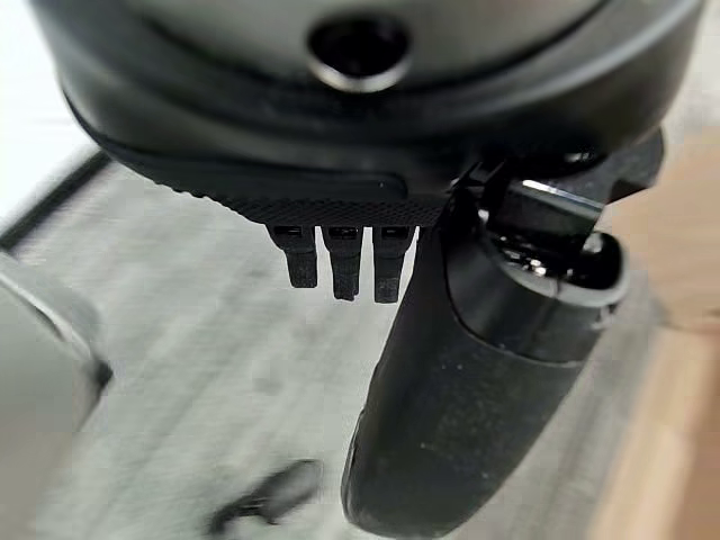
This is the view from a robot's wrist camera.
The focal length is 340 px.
Q1. Estimate how far from the lens the surface at (155, 388) is. Measure in centimetres. Just the number.
A1. 51.2

Q2. Estimate how far from the lens the surface at (561, 498) is. Measure in centimetres. Just the number.
A2. 68.1

Q3. Estimate how far from the lens the surface at (404, 507) is. Measure in centimetres. Just the number.
A3. 8.0

Q4. Estimate how far from the lens the surface at (537, 369) is. Measure in centimetres. Just the number.
A4. 5.6

Q5. Estimate how far from the lens the surface at (618, 83) is. Measure in centimetres. Just the number.
A5. 4.2

